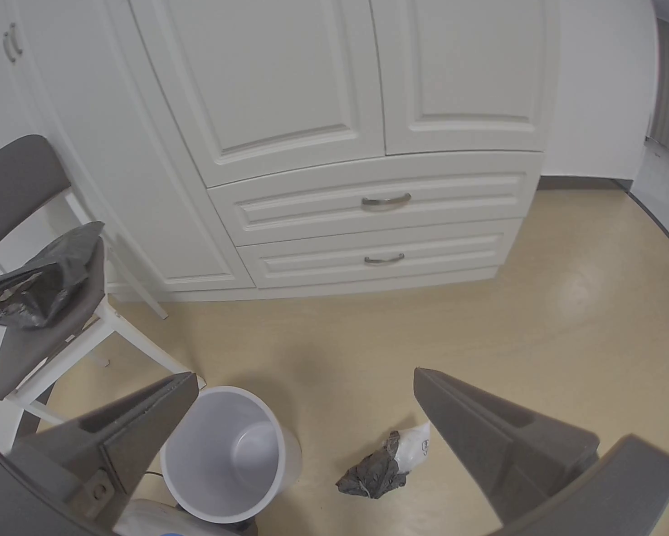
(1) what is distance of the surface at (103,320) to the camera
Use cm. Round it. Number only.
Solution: 31
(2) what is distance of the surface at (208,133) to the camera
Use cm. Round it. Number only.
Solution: 38
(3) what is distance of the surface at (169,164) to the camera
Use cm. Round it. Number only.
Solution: 41
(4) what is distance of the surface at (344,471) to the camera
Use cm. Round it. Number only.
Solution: 44
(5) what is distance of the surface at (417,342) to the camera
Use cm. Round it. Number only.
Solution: 64
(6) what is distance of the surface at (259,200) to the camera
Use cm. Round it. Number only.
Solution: 50
